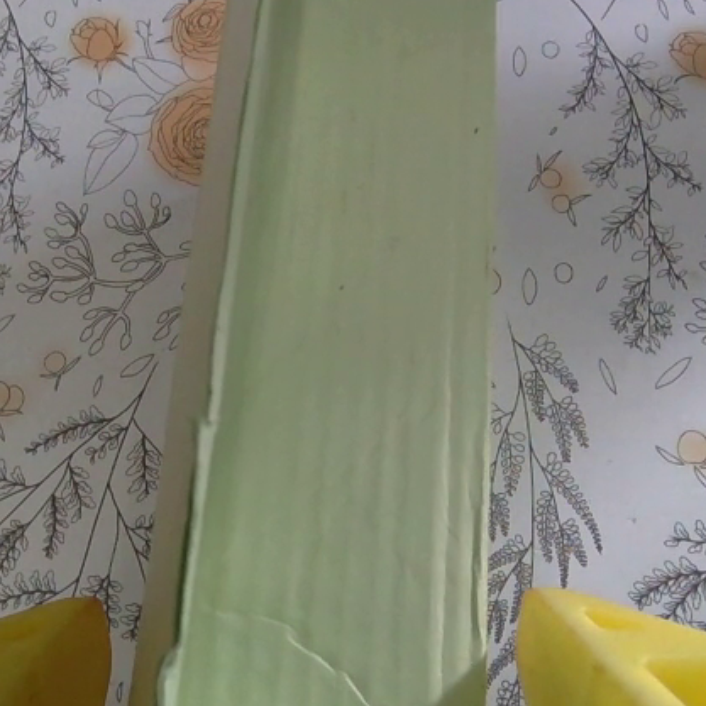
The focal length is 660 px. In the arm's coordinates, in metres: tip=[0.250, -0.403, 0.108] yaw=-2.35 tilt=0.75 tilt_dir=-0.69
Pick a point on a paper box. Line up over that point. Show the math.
Paper box: at (312, 642)
Going straight down, the gripper lands at: (313, 626)
Offset right in the picture: about 0.001 m
Offset up in the picture: about -0.001 m
Picture right, in the arm's axes = (cos(yaw), sin(yaw)) = (cos(-2.35), sin(-2.35)) = (-0.703, -0.711)
Picture up, in the arm's axes = (-sin(yaw), cos(yaw)) = (0.711, -0.703)
Move = offset right * picture right + offset up * picture up = 0.001 * (-0.703, -0.711) + (-0.001) * (0.711, -0.703) = (-0.001, 0.000) m
Target = tip + move = (0.250, -0.403) + (-0.001, 0.000) = (0.249, -0.403) m
Length of the move = sqrt((-0.001)^2 + 0.000^2) = 0.001 m
Lined up before moving (within 0.02 m)? 0.001 < 0.02, so yes
